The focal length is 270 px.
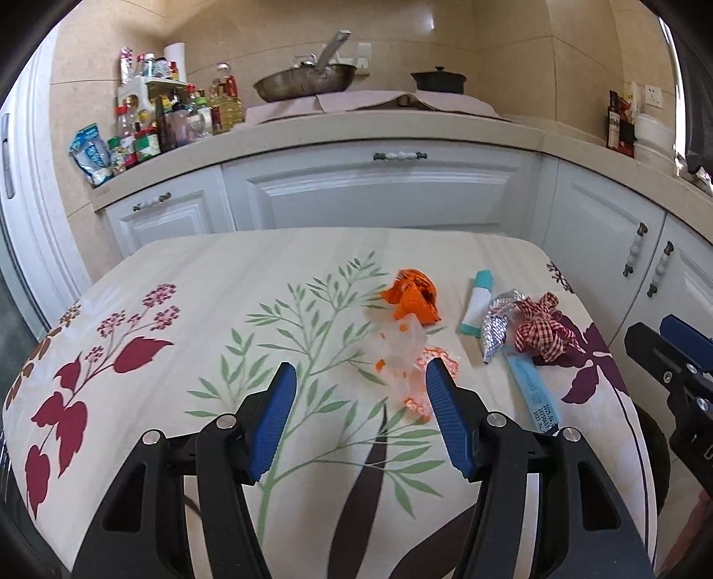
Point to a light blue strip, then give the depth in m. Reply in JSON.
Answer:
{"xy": [533, 392], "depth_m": 0.145}

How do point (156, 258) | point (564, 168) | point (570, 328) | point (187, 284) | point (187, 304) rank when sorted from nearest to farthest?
point (570, 328), point (187, 304), point (187, 284), point (156, 258), point (564, 168)

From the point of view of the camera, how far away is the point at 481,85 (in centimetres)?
82.6

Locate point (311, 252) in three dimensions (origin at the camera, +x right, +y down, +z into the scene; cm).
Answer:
(-6.1, -5.9, 33.9)

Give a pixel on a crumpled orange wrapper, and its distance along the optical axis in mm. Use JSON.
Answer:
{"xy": [412, 299], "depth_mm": 201}

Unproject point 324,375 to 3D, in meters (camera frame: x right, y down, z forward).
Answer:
(-0.025, 0.054, 0.186)

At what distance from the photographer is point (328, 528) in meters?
0.103

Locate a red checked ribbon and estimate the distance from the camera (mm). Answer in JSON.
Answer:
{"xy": [544, 330], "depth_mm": 161}

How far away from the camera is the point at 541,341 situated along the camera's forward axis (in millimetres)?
160

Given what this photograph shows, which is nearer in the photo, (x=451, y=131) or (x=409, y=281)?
(x=409, y=281)

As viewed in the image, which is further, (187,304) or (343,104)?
(343,104)

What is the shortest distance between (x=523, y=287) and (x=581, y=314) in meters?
0.073

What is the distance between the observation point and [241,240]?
1.292 feet

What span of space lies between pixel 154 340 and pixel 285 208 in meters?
0.437

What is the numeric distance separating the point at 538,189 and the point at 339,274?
668 millimetres

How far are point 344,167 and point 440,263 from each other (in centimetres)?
36.1

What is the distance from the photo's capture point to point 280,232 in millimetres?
401

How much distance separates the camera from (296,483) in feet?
0.406

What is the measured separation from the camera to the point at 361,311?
24.0cm

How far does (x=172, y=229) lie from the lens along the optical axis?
53.6cm

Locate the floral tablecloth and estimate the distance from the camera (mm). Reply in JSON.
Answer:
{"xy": [178, 276], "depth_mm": 322}
